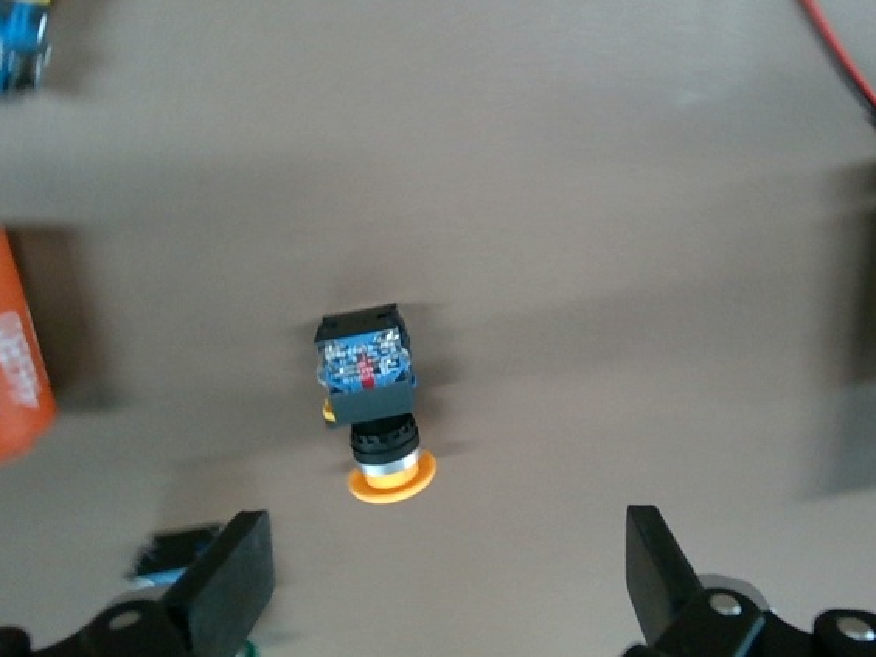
Input: To point the jaws dead-on at the orange cylinder, how much should they move horizontally and vertically in the gripper's own frame? Reply in plain English.
Output: The move is 0.163 m left and 0.018 m up.
Input: What's the range from the camera to the orange cylinder? Reply in plain English.
Output: It's roughly 0.220 m from the lens.
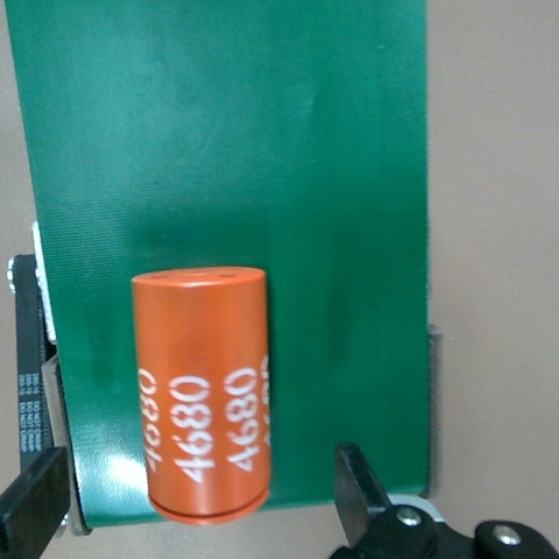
Input: To point the jaws dead-on at the orange cylinder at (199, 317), how much should they move horizontally and vertically in the gripper's own frame? Reply in plain English.
Output: The move is 0.000 m left and 0.054 m up.
Input: What's the range from the camera to the orange cylinder? Reply in plain English.
Output: It's roughly 0.142 m from the lens.
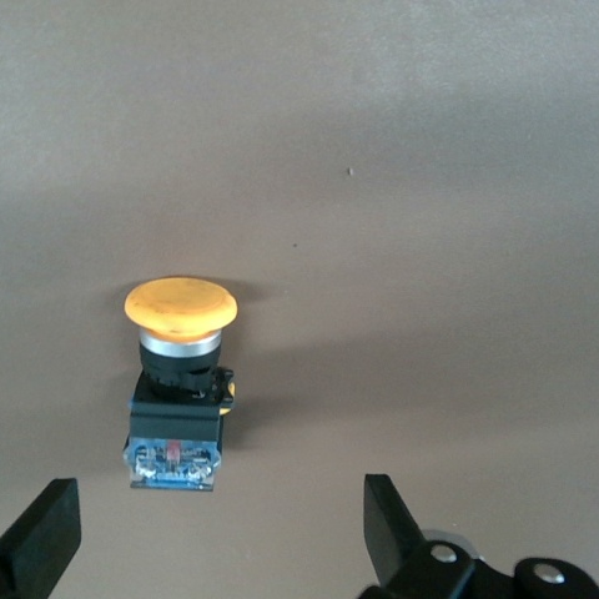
Input: To point the jaws dead-on at the yellow-orange mushroom-capped push-button at (182, 399), how much should they move horizontally and vertically in the gripper's own frame? Reply in plain English.
Output: The move is 0.016 m left and 0.026 m up.
Input: What's the range from the camera to the yellow-orange mushroom-capped push-button at (182, 399)? Reply in plain English.
Output: It's roughly 0.177 m from the lens.
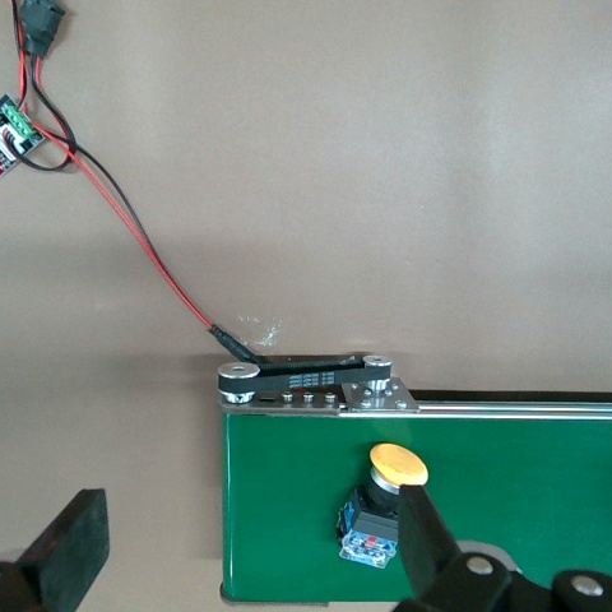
Input: What's the range from the camera to the yellow-orange button? Reply in plain English.
Output: It's roughly 0.320 m from the lens.
